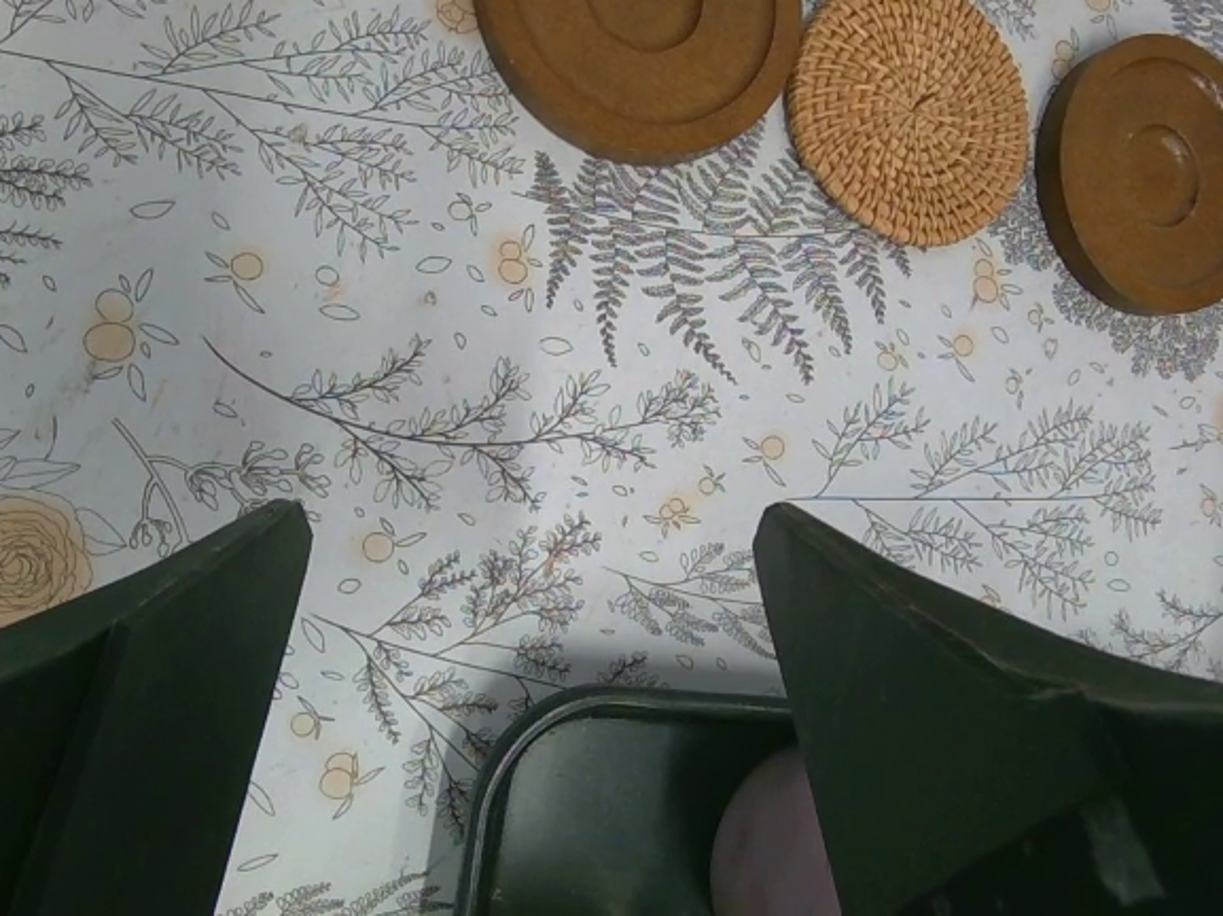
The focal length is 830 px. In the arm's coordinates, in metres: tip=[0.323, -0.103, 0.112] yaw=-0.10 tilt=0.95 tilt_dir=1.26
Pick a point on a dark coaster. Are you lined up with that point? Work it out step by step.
Dark coaster: pixel (636, 15)
Spot straight below the gripper: (437, 493)
Error right in the image ≈ 0.061 m
Error up in the image ≈ 0.153 m
Image right, in the arm's axes = (cos(yaw), sin(yaw)) = (cos(-0.10), sin(-0.10)) = (0.995, -0.100)
Image up, in the arm's axes = (-sin(yaw), cos(yaw)) = (0.100, 0.995)
Move = error right · image right + error up · image up = 0.061 · (0.995, -0.100) + 0.153 · (0.100, 0.995) = (0.076, 0.146) m
Goal = tip + move = (0.323, -0.103) + (0.076, 0.146) = (0.399, 0.043) m
Distance to move = √(0.076² + 0.146²) = 0.165 m
Lined up (within 0.02 m)? 0.165 ≥ 0.02, so no
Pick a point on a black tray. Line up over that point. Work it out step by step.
Black tray: pixel (603, 794)
Spot straight below the gripper: (437, 493)
Error right in the image ≈ 0.053 m
Error up in the image ≈ -0.095 m
Image right, in the arm's axes = (cos(yaw), sin(yaw)) = (cos(-0.10), sin(-0.10)) = (0.995, -0.100)
Image up, in the arm's axes = (-sin(yaw), cos(yaw)) = (0.100, 0.995)
Move = error right · image right + error up · image up = 0.053 · (0.995, -0.100) + (-0.095) · (0.100, 0.995) = (0.043, -0.100) m
Goal = tip + move = (0.323, -0.103) + (0.043, -0.100) = (0.366, -0.203) m
Distance to move = √(0.043² + (-0.100)²) = 0.109 m
Lined up before the move (within 0.02 m)? 0.109 ≥ 0.02, so no
